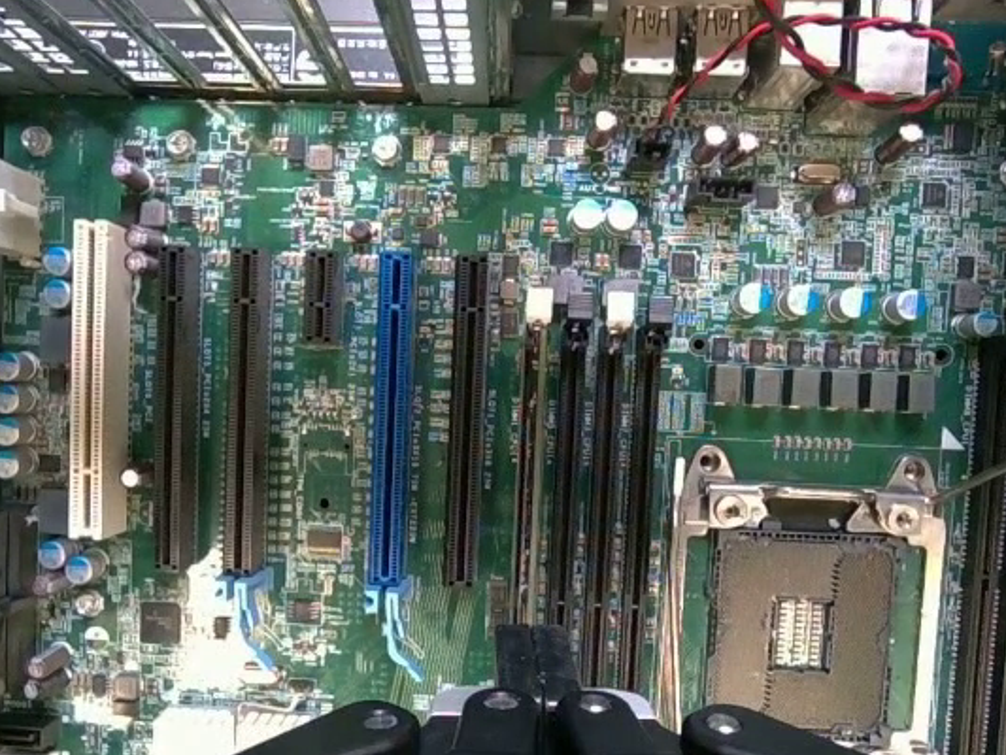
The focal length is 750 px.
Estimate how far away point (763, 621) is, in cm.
20.5
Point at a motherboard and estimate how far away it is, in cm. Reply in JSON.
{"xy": [399, 382], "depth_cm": 20.1}
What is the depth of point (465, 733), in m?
0.101
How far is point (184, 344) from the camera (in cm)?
20.0
